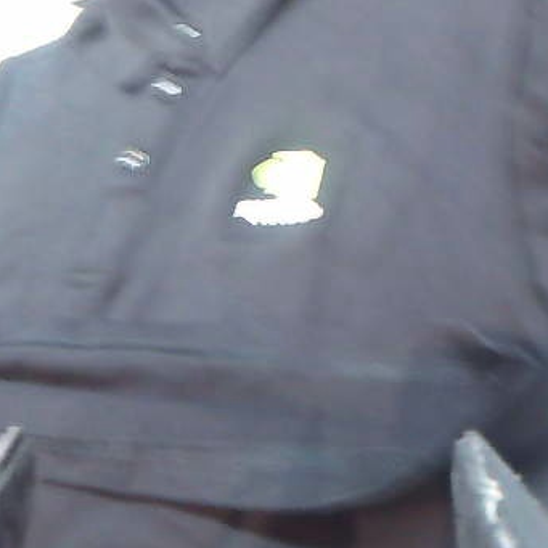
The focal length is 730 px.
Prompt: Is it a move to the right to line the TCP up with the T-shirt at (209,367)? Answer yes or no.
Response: no

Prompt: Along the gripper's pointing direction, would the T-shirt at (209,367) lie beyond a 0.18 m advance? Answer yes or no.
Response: no

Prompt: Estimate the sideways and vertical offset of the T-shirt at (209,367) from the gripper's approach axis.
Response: 0.035 m to the left, 0.131 m down

